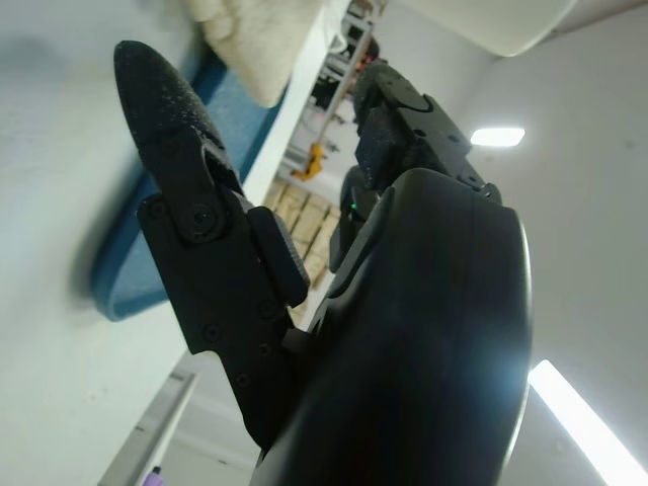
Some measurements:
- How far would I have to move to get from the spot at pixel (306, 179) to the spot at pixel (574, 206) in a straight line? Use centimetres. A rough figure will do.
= 278
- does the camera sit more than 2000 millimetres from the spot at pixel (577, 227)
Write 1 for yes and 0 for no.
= 1
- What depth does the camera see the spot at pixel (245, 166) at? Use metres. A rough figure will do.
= 0.32
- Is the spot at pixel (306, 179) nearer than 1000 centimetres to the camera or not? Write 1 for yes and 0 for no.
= 1
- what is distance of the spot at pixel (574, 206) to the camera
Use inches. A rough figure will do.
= 102
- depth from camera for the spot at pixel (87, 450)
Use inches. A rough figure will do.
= 11
